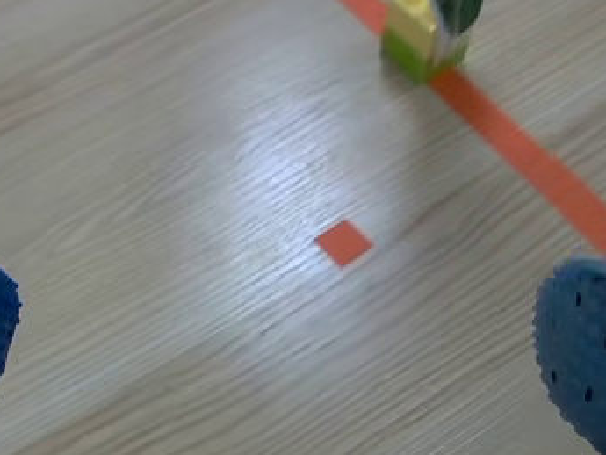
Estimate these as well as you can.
Query: What's the distance to point x=25, y=62 from the camera position?
[A] 383 mm
[B] 635 mm
Result: [A] 383 mm
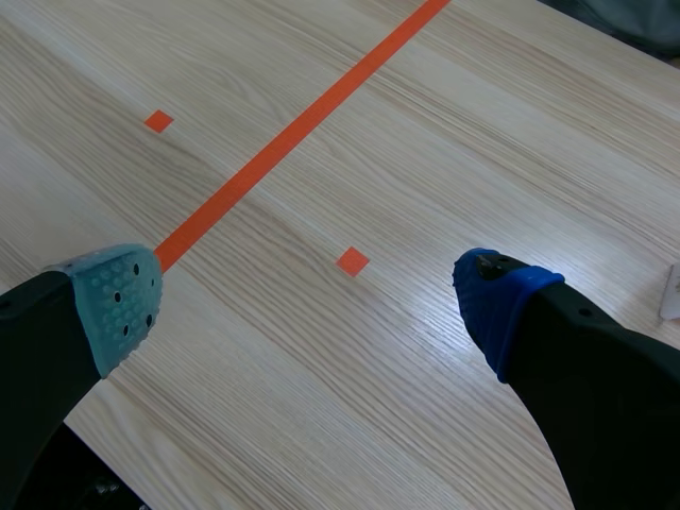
Query: What's the distance to point x=561, y=452 from the camera position?
[A] 223 mm
[B] 137 mm
[C] 364 mm
[D] 84 mm
Result: [D] 84 mm
